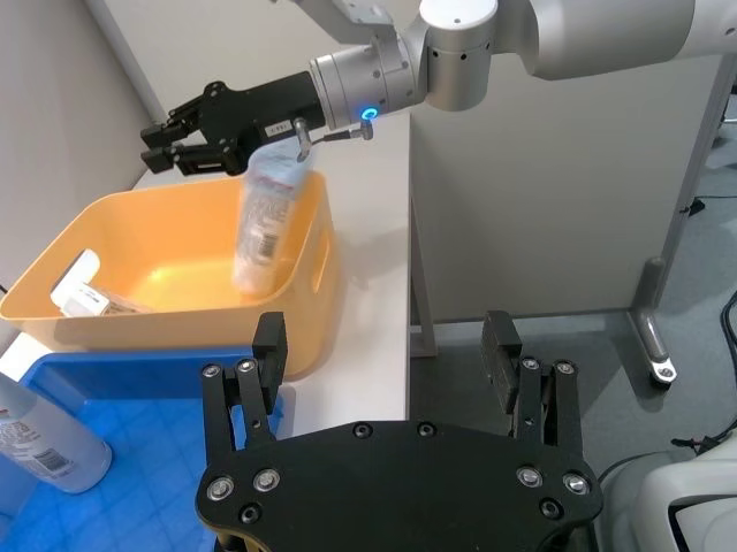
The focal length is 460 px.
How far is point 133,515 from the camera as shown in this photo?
1.234 ft

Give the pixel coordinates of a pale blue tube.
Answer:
[271, 212]

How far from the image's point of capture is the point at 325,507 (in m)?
0.11

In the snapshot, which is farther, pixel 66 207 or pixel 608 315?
pixel 608 315

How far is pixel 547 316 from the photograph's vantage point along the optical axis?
1.53m

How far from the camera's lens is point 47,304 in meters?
0.47

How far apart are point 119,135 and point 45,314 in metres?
0.51

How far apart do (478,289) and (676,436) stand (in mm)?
646

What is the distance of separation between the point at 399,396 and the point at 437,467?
12.81 inches

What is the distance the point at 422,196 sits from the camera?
109.5cm

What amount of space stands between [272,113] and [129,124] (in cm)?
69.4

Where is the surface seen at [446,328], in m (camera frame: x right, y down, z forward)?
(0.277, 0.183, 1.606)

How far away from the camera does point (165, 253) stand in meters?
0.61

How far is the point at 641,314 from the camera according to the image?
1369mm

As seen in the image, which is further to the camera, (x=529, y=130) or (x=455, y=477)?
(x=529, y=130)

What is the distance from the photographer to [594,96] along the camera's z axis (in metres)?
0.91

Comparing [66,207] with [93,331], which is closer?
[93,331]

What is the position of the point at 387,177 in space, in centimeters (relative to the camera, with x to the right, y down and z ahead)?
(3.3, -16.8, 76.8)
